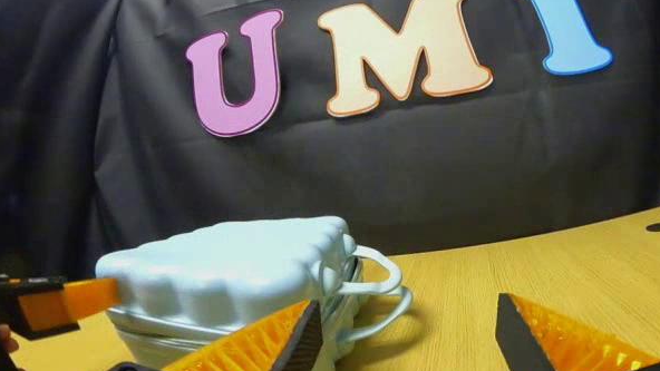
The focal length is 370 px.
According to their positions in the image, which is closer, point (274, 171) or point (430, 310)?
point (430, 310)

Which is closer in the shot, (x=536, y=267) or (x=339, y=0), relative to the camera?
(x=536, y=267)

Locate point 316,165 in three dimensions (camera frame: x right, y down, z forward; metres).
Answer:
(-0.033, -0.053, 0.838)

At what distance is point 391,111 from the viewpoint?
0.788 m

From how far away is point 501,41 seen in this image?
28.69 inches

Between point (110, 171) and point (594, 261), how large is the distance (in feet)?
3.995

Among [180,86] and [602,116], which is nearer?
[602,116]

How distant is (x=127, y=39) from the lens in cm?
106.8

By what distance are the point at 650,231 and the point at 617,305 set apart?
329mm

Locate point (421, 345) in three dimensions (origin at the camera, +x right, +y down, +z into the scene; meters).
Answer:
(0.089, 0.200, 0.343)

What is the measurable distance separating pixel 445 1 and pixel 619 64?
1.621ft

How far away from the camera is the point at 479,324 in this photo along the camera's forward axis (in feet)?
1.173

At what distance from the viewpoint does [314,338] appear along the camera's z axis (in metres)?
0.146

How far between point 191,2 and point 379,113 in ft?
2.680

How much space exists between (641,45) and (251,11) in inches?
44.09

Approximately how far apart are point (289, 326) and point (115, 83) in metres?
1.261

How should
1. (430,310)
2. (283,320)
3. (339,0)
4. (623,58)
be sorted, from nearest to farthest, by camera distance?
1. (283,320)
2. (430,310)
3. (623,58)
4. (339,0)

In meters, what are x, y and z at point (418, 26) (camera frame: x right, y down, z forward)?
(0.204, -0.444, 0.775)

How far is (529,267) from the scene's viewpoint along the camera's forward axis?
49.9 cm

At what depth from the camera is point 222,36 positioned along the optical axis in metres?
0.941

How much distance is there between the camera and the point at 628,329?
22.9 cm

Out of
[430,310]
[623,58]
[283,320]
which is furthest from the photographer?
[623,58]

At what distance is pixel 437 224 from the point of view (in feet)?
2.508
